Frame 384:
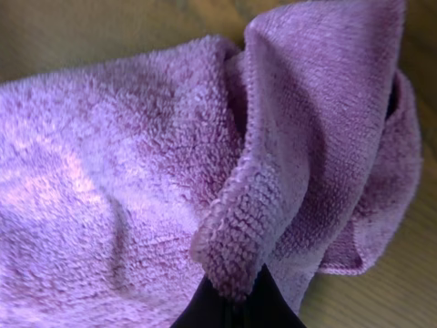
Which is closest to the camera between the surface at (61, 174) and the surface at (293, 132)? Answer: The surface at (293, 132)
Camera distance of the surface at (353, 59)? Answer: ~12.2 cm
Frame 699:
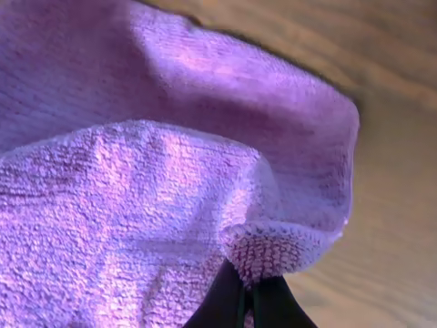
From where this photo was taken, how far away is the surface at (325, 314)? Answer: ~25.5 cm
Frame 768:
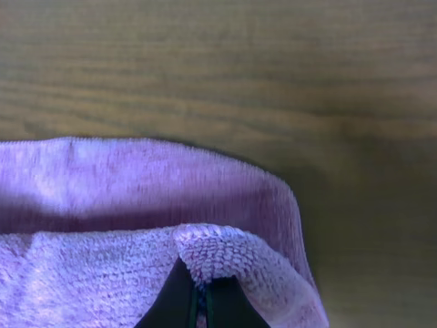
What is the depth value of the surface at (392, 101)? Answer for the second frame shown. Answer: ~22.6 cm
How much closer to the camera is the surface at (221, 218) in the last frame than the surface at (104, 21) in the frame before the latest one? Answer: 5.7 cm
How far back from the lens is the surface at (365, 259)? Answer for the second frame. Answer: ~24.4 cm
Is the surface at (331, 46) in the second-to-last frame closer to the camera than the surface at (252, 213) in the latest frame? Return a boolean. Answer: False
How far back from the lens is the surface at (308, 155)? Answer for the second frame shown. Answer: ~22.7 cm
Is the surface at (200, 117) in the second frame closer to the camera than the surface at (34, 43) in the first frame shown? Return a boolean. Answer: False
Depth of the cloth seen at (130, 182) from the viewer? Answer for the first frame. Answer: ~13.6 cm
